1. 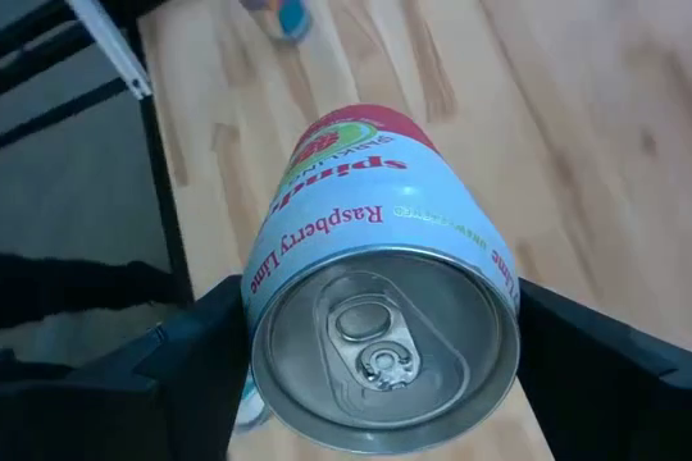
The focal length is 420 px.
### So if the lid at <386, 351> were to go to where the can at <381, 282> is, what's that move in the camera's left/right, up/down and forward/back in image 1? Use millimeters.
left by 2, then up by 17, then back by 5

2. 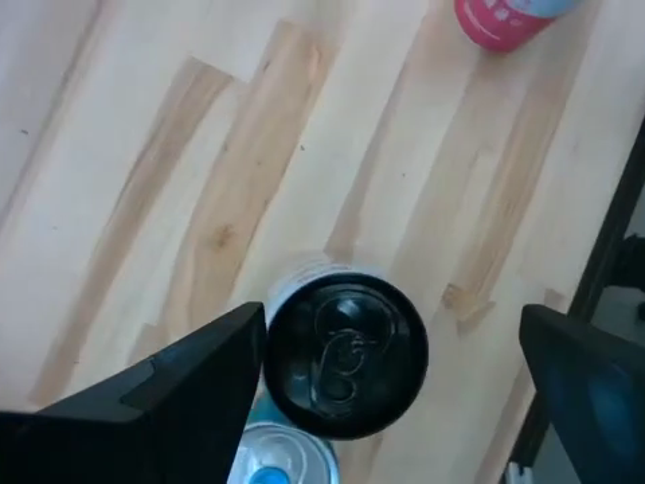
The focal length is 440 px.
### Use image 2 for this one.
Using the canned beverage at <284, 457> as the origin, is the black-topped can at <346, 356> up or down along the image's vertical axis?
up

